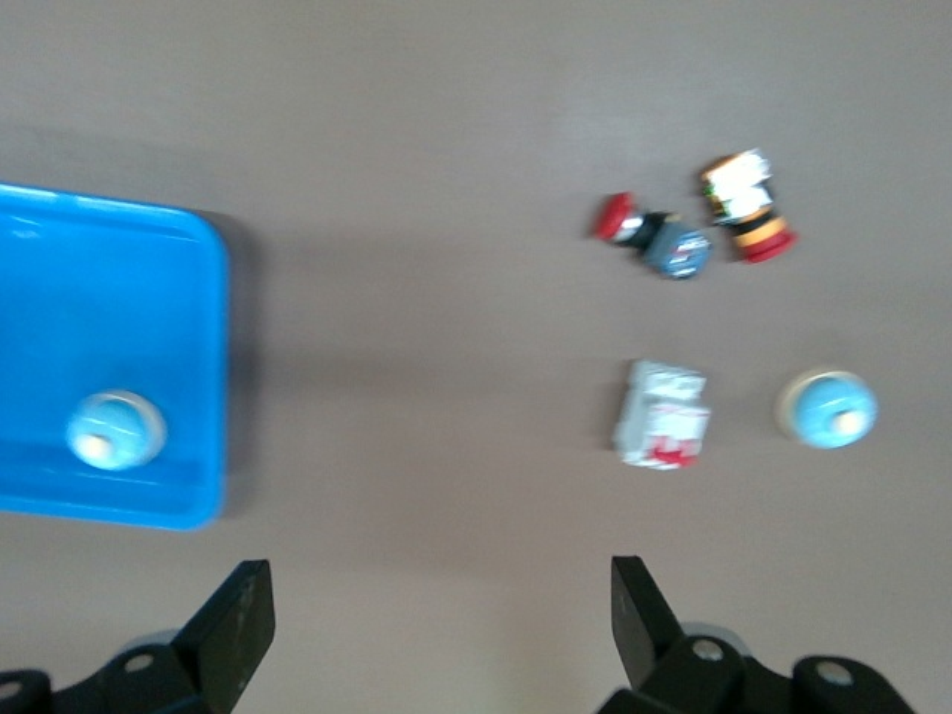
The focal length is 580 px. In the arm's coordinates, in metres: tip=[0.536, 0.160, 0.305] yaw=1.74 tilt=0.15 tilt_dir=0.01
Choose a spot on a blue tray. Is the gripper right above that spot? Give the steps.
Blue tray: at (113, 286)
Where the gripper would land: (470, 333)
Gap right in the image: about -0.279 m
Gap up in the image: about 0.043 m
Image right, in the arm's axes = (cos(yaw), sin(yaw)) = (cos(1.74), sin(1.74)) = (-0.168, 0.986)
Image up, in the arm's axes = (-sin(yaw), cos(yaw)) = (-0.986, -0.168)
Move = gap right * image right + gap up * image up = -0.279 * (-0.168, 0.986) + 0.043 * (-0.986, -0.168) = (0.004, -0.282) m
New position = tip + move = (0.536, 0.160) + (0.004, -0.282) = (0.540, -0.122) m
Distance to move = sqrt(0.004^2 + (-0.282)^2) = 0.282 m
Lined up (within 0.02 m)? 0.282 >= 0.02, so no
